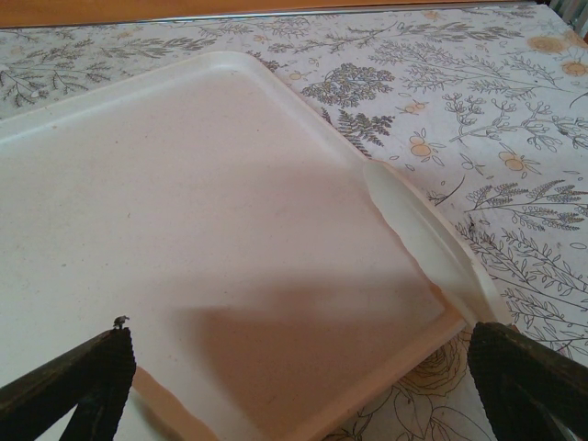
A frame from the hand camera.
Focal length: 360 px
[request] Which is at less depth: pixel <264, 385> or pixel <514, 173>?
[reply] Pixel <264, 385>.
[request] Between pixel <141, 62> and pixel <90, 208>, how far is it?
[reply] ~0.165 m
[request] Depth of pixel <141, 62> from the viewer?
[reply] I'd say 0.308 m.
